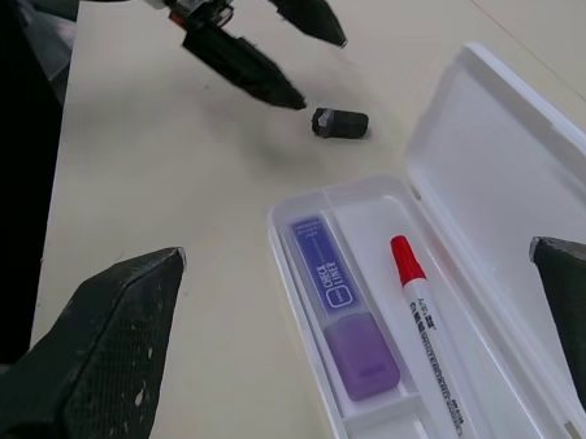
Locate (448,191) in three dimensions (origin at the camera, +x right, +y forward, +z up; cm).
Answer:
(8.6, 28.1, 1.5)

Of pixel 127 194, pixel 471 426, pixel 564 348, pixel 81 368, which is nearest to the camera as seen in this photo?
pixel 81 368

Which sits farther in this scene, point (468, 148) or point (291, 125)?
point (291, 125)

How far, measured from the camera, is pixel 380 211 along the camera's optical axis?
0.309m

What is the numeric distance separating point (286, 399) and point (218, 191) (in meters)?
0.148

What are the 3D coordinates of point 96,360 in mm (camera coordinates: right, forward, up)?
(-25, 66, -18)

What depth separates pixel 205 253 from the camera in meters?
0.305

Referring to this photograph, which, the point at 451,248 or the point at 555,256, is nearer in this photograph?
the point at 555,256

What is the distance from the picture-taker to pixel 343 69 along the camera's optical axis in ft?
1.374

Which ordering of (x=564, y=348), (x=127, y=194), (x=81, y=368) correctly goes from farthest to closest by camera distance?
1. (x=127, y=194)
2. (x=564, y=348)
3. (x=81, y=368)

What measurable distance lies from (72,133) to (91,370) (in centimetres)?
36.9

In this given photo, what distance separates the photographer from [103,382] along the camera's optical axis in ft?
0.222

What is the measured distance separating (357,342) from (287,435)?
0.170 ft

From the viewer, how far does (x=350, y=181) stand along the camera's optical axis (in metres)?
0.315

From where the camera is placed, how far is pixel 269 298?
28.0cm

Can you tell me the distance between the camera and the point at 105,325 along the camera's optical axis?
0.228ft

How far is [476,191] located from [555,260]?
6.88 inches

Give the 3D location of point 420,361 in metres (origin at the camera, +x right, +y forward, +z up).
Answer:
(0.061, 0.244, -0.068)

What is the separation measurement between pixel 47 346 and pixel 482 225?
0.756 ft

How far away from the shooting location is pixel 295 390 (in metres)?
0.244

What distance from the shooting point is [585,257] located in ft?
0.273

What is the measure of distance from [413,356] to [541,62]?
0.295 meters

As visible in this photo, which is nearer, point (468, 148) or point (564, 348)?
point (564, 348)
